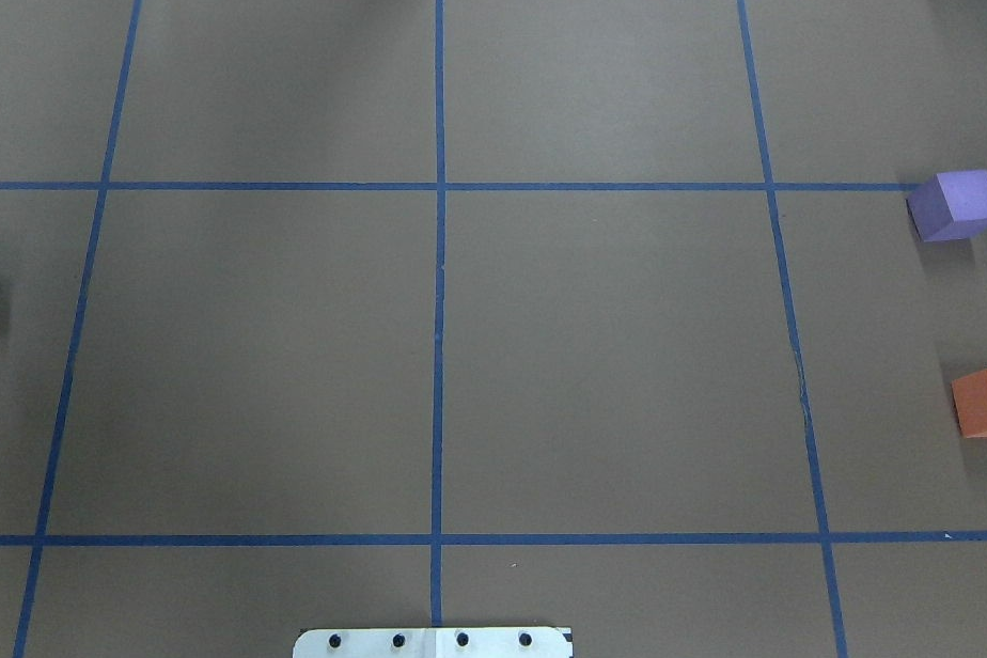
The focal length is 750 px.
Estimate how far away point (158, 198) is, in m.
0.891
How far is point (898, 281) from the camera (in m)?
0.862
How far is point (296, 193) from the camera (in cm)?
89.5
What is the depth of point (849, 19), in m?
0.992
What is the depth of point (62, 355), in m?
0.820
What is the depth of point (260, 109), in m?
0.939
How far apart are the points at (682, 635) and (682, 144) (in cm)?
55.3
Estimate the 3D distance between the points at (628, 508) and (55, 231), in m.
0.716
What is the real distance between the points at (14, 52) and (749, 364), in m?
0.983
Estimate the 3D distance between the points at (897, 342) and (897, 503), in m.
0.177
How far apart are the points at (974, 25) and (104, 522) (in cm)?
121.4
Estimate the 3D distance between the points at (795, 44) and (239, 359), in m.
0.804
